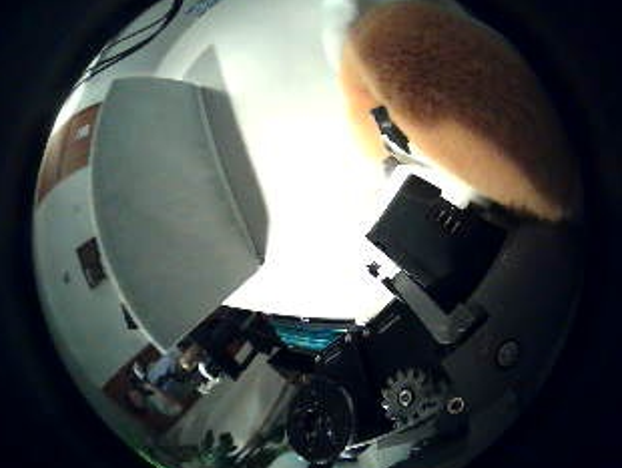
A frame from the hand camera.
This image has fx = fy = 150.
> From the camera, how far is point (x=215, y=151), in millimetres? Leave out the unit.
164
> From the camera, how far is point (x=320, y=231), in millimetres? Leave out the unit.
161
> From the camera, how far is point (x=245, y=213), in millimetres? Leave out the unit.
189
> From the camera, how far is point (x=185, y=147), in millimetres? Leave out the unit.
124
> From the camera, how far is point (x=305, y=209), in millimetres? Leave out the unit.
157
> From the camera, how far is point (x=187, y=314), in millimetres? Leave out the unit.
103
